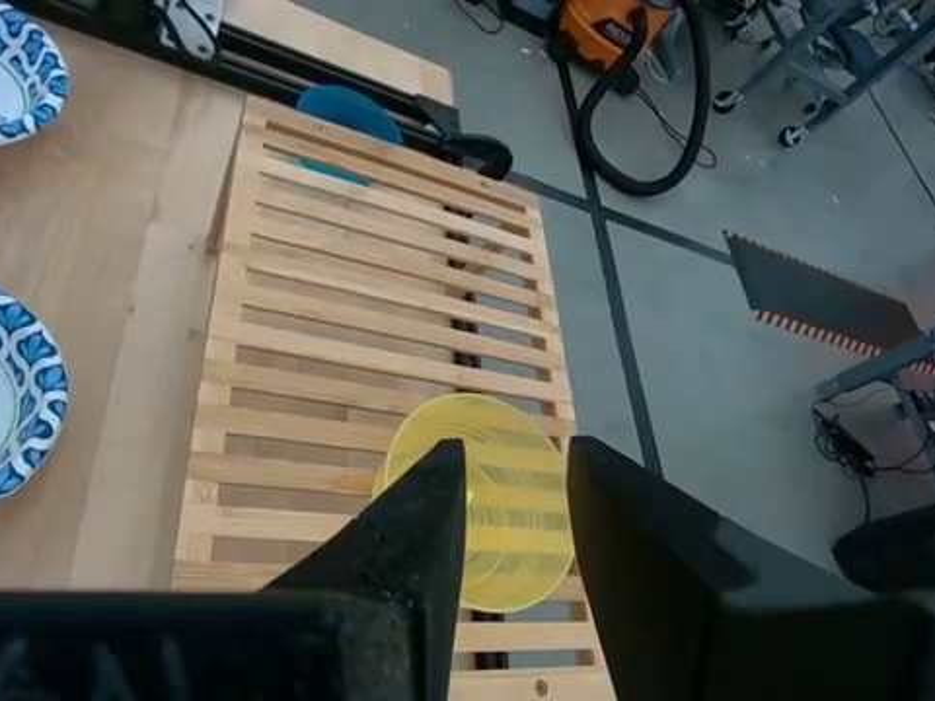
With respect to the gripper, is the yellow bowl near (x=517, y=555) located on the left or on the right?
right
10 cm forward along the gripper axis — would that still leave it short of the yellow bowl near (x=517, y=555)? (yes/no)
yes
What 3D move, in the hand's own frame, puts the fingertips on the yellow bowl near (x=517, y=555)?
right by 2.6 cm, down by 17.9 cm, forward by 20.2 cm
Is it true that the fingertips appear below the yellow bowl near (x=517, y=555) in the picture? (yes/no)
no
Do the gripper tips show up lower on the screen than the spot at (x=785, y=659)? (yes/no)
no
